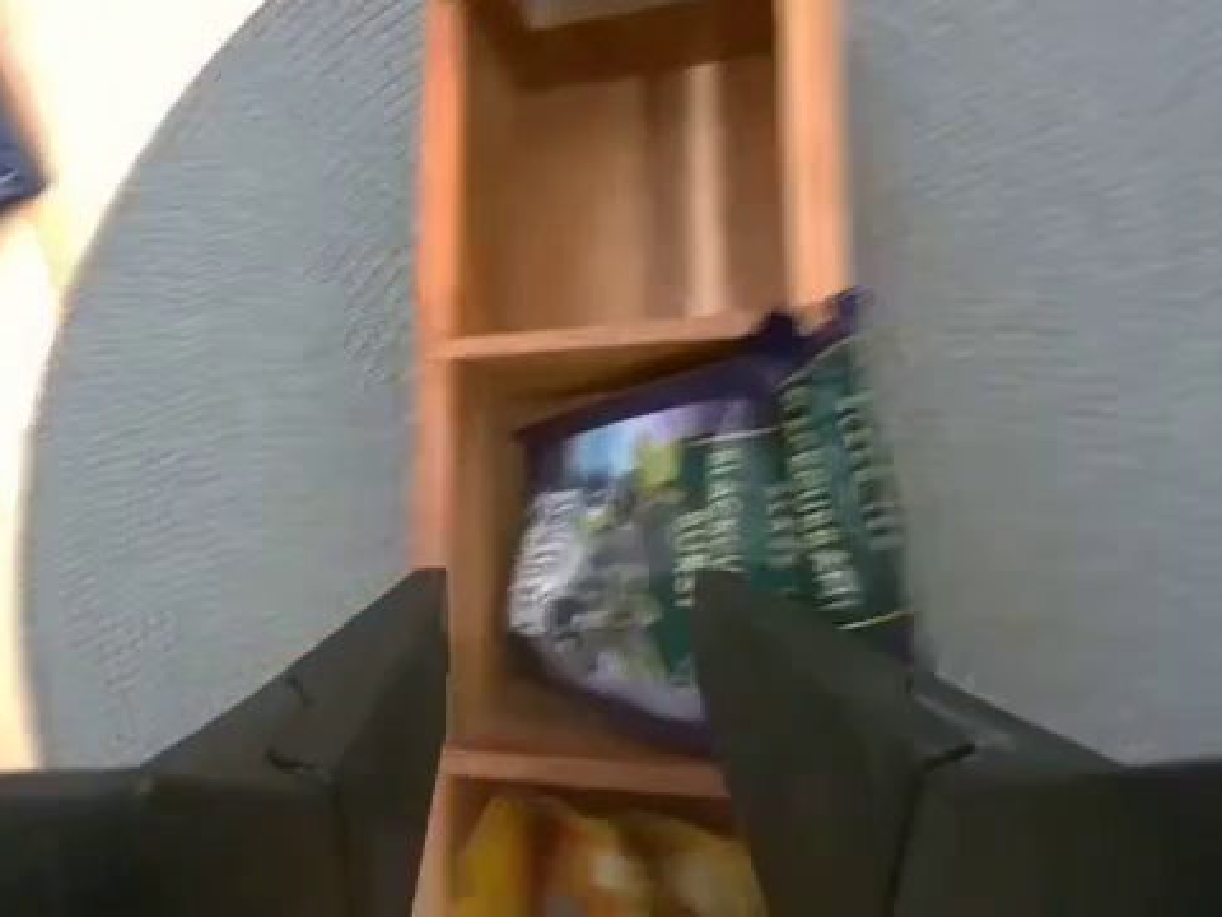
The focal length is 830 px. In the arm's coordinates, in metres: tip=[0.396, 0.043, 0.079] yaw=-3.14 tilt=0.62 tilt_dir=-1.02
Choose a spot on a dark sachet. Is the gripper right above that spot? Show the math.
Dark sachet: pixel (698, 543)
Where the gripper would land: (637, 603)
Gap right in the image ~ 0.012 m
Gap up in the image ~ 0.010 m
Image right, in the arm's axes = (cos(yaw), sin(yaw)) = (cos(-3.14), sin(-3.14)) = (-1.000, -0.002)
Image up, in the arm's axes = (-sin(yaw), cos(yaw)) = (0.002, -1.000)
Move = gap right * image right + gap up * image up = 0.012 * (-1.000, -0.002) + 0.010 * (0.002, -1.000) = (-0.012, -0.010) m
Goal = tip + move = (0.396, 0.043) + (-0.012, -0.010) = (0.384, 0.033) m
Distance to move = sqrt((-0.012)**2 + (-0.010)**2) = 0.016 m
Lined up (within 0.02 m)? 0.016 < 0.02, so yes
